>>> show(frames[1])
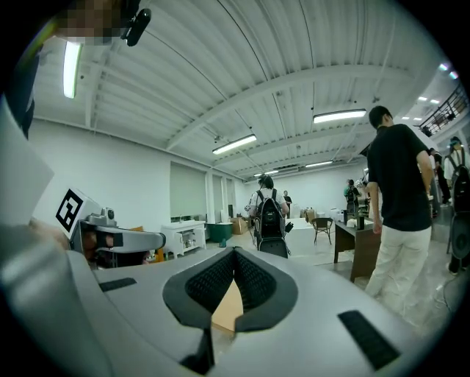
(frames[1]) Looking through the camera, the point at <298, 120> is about 6.8 ft away.
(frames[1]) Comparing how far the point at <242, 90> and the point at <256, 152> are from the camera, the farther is the point at <256, 152>.
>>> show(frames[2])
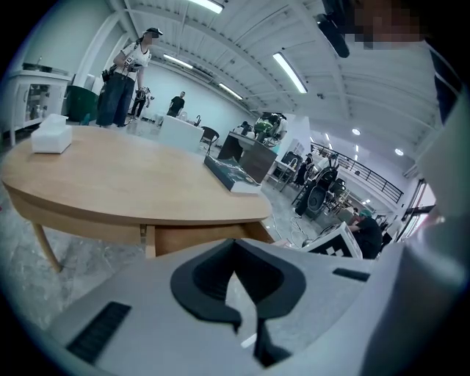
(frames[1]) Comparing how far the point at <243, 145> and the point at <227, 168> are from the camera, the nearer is the point at <243, 145>.
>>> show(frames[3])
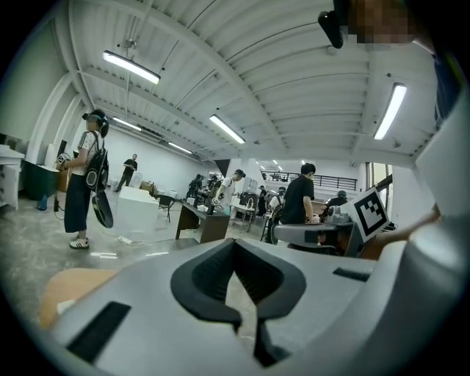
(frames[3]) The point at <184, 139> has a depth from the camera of 14.1 ft.
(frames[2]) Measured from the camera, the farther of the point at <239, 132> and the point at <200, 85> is the point at <200, 85>.
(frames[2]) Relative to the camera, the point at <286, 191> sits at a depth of 10.6 ft.
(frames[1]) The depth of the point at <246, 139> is 7.4 ft.
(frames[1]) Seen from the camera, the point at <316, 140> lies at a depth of 9.3 ft.
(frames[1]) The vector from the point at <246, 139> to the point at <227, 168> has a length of 8.3 ft.
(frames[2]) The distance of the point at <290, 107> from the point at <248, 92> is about 6.3 ft.
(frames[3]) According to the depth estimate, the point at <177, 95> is 6.2 ft from the camera.
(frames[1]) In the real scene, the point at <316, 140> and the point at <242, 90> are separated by 9.3 ft, point to point.
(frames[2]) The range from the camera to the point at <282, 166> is 10.3 ft.
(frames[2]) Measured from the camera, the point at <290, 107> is 10.3 ft away.
